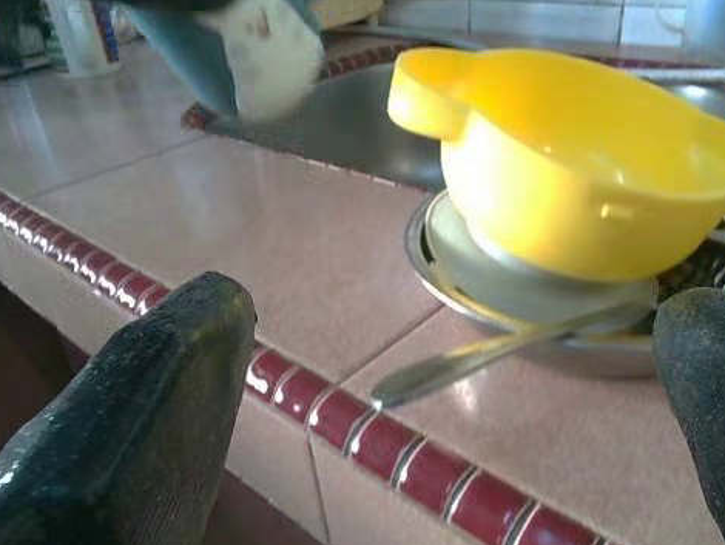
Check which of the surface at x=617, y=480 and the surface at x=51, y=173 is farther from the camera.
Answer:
the surface at x=51, y=173
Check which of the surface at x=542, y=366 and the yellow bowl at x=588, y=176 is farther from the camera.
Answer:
the surface at x=542, y=366
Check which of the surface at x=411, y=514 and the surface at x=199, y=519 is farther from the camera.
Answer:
the surface at x=411, y=514
